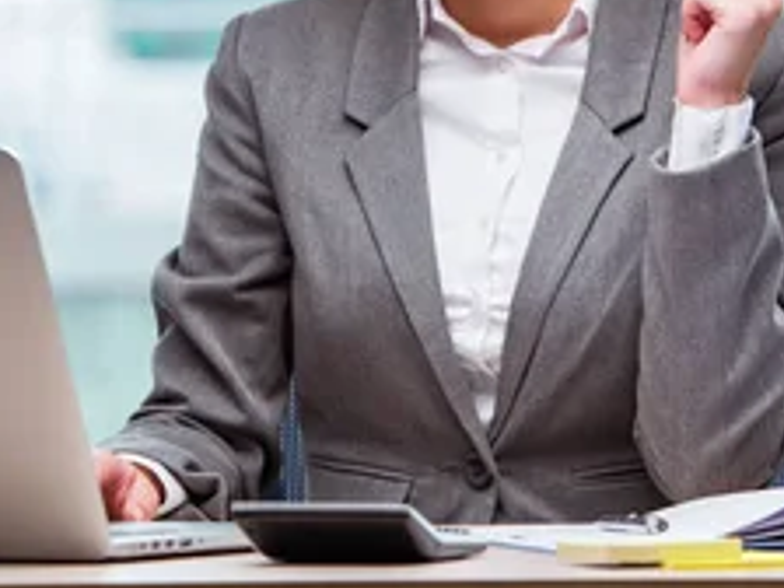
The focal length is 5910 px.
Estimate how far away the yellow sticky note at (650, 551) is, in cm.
309.6
